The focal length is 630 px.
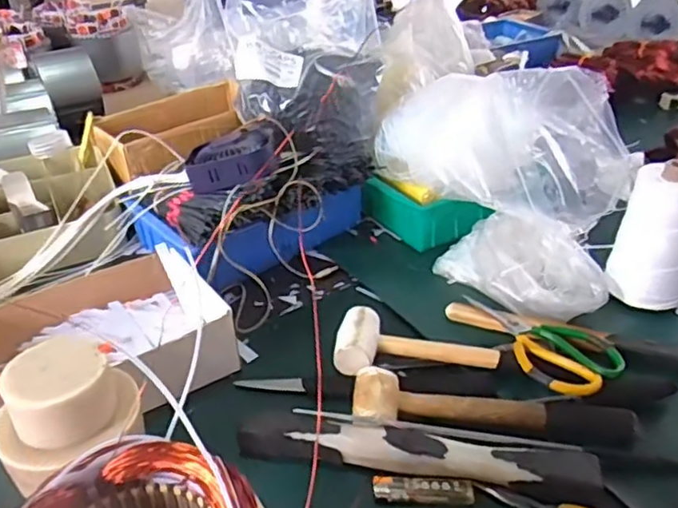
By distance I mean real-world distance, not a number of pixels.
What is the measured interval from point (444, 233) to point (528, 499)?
430mm

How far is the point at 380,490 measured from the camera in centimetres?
55.3

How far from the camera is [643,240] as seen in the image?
0.765m

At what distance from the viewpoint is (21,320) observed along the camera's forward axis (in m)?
0.703

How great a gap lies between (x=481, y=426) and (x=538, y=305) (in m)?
0.189

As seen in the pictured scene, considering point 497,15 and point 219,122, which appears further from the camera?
point 497,15

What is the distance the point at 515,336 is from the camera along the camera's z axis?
702mm

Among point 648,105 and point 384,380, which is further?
point 648,105

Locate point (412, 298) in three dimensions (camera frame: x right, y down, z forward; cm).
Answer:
(9.3, 5.7, 81.1)

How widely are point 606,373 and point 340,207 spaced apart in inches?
16.31

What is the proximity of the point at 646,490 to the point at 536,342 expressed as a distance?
7.02 inches

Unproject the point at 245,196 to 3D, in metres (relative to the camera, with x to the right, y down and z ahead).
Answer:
(-0.117, -0.071, 0.787)

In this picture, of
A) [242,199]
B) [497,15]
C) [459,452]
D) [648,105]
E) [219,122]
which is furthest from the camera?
[497,15]

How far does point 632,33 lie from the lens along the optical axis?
1810 mm

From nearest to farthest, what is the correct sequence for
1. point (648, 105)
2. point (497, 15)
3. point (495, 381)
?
point (495, 381) < point (648, 105) < point (497, 15)

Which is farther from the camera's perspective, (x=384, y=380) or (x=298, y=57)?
(x=298, y=57)

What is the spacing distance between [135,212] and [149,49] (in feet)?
2.973

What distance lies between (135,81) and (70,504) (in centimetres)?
132.2

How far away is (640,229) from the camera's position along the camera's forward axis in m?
0.762

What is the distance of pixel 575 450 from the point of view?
56.7cm

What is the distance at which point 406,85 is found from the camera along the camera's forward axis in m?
1.064

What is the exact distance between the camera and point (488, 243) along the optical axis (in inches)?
31.46

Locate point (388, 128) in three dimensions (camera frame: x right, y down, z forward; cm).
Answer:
(7.3, -18.7, 94.3)
